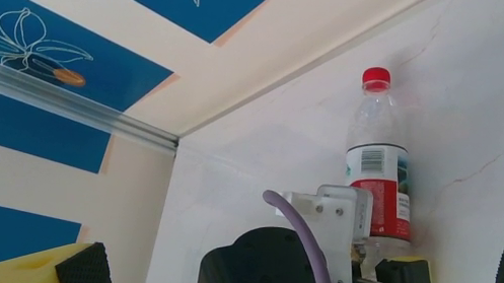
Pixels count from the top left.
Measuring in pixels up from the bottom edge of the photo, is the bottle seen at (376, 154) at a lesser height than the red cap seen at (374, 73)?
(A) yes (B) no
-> A
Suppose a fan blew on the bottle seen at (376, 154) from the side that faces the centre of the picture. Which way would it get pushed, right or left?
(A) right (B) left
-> A
